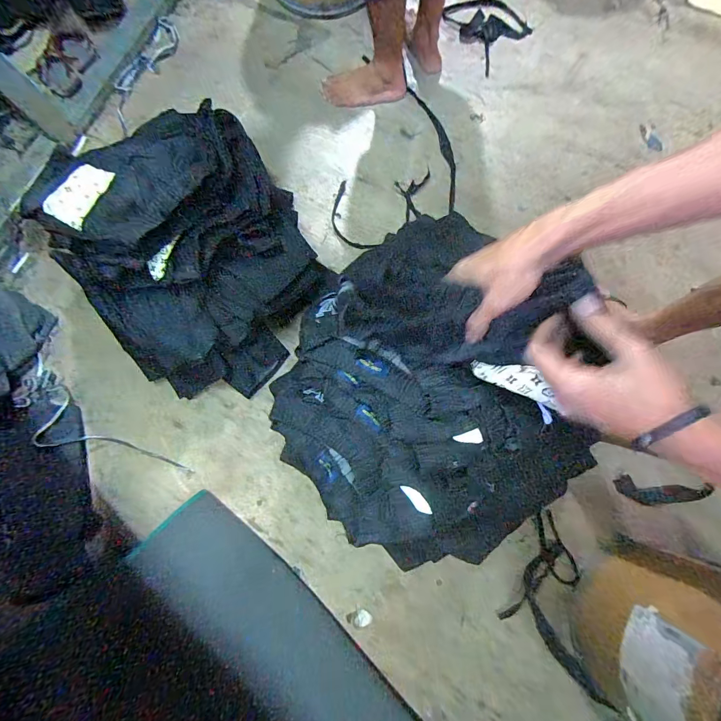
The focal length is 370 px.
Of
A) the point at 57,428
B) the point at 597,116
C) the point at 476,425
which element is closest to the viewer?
the point at 476,425

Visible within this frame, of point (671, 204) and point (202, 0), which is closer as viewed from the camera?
point (671, 204)

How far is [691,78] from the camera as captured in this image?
104.5 centimetres

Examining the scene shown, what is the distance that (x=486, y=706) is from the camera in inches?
30.72

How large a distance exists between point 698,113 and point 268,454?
1.487 meters

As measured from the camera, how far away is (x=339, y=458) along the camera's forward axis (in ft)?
1.860

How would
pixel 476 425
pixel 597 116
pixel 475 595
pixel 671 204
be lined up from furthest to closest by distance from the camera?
1. pixel 597 116
2. pixel 475 595
3. pixel 476 425
4. pixel 671 204

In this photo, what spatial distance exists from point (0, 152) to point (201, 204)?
0.857 m

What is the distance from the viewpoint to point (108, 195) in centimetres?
67.2

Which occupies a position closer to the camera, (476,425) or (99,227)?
(476,425)

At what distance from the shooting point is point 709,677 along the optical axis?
50.1 centimetres

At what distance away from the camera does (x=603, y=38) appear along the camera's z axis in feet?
3.499

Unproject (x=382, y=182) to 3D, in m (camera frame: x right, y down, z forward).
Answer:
(0.063, -0.498, 1.034)

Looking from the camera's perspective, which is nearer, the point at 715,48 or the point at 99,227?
the point at 99,227

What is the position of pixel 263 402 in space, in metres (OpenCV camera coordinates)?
(-0.248, 0.106, 0.938)

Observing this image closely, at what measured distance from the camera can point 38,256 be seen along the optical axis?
3.286ft

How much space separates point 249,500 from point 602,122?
1.399 m

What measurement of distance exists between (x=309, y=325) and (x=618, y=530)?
0.852 m

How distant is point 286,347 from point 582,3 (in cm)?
135.3

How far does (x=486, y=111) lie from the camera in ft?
3.522

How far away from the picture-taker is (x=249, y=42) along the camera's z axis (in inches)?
41.71

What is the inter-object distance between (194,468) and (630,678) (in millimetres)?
954

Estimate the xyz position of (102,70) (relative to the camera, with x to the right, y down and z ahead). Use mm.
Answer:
(-758, -851, 1082)
